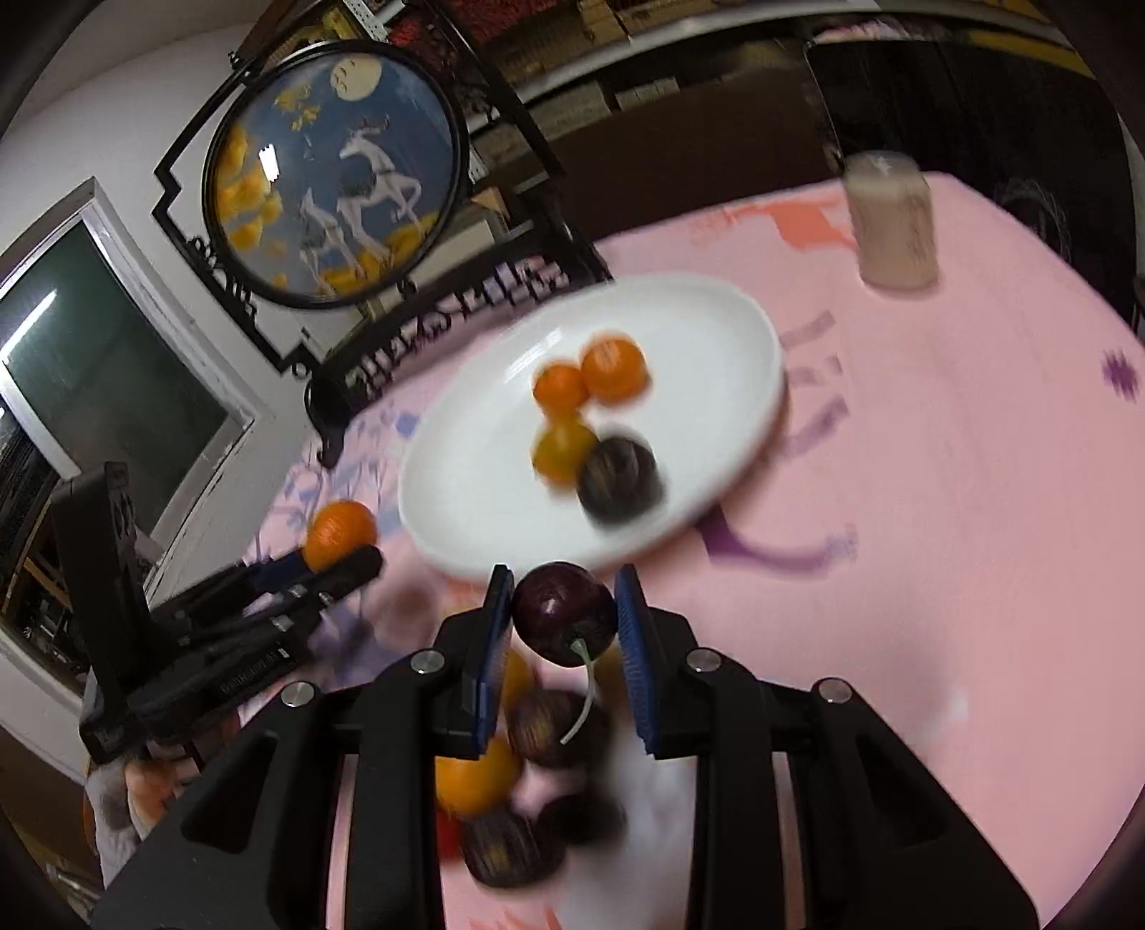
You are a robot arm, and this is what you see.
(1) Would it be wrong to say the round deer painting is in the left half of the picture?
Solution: no
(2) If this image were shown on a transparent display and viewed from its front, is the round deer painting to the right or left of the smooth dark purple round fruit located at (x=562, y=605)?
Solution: left
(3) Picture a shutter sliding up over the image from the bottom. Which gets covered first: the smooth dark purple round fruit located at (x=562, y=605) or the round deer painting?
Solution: the smooth dark purple round fruit
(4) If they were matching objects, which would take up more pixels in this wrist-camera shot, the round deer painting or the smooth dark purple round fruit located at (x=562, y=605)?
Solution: the smooth dark purple round fruit
